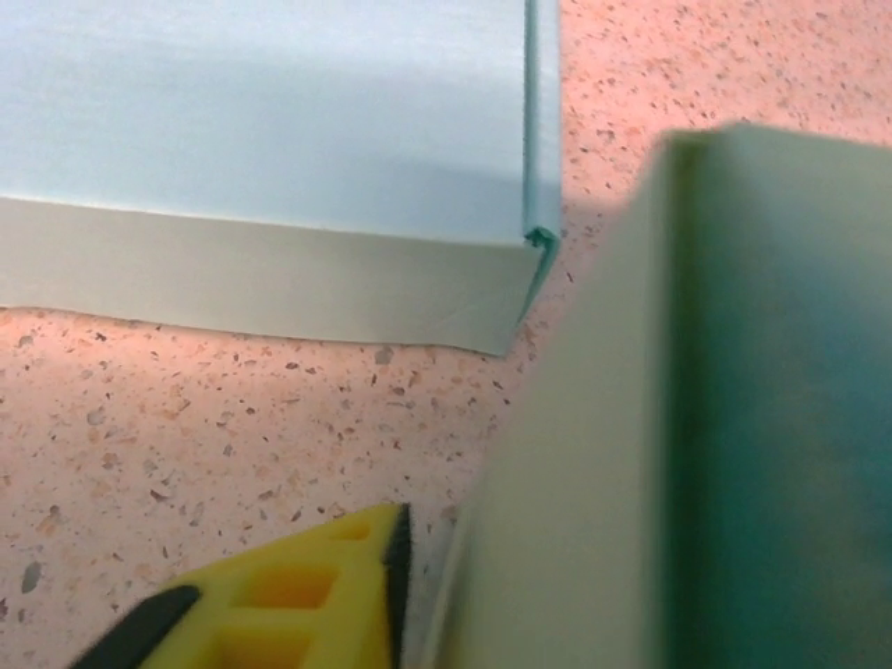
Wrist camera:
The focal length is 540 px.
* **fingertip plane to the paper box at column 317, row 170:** 1.6 in
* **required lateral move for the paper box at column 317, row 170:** Left
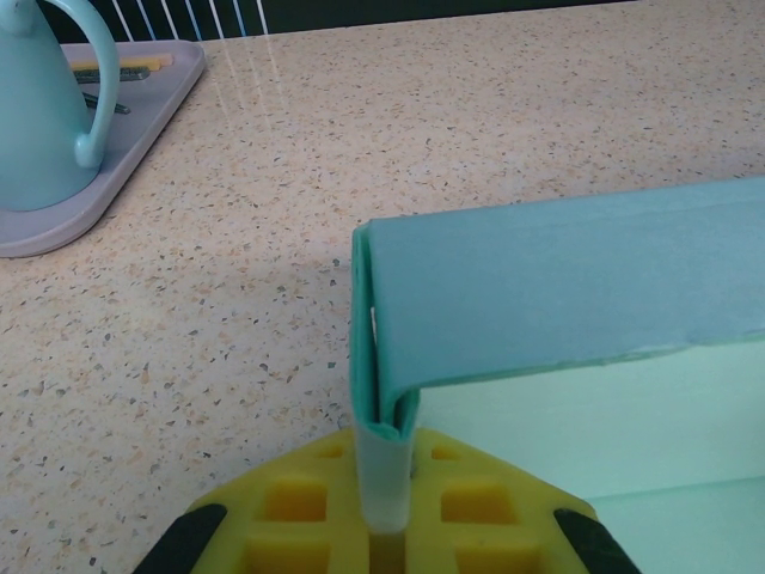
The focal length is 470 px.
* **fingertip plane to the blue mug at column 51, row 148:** 6.3 in
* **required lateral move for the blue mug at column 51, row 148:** Left
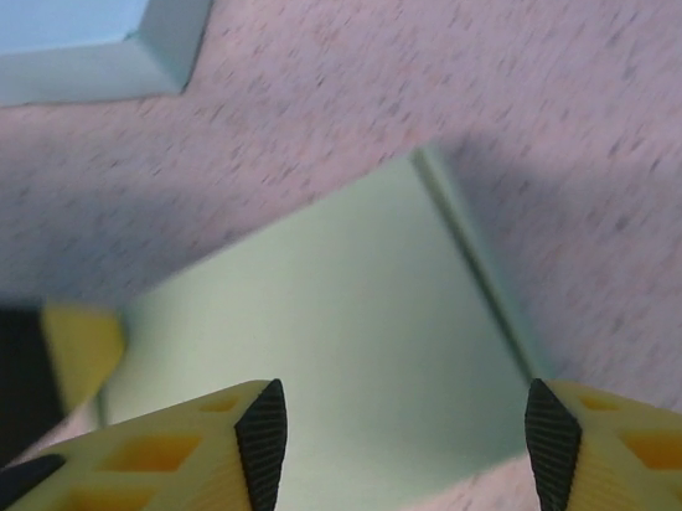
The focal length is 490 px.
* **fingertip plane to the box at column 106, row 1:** 8.0 in
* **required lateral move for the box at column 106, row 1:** Left
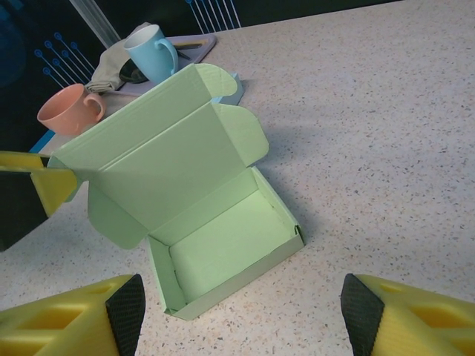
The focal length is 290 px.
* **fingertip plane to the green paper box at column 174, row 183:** 8.3 in
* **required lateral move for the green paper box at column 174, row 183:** Left
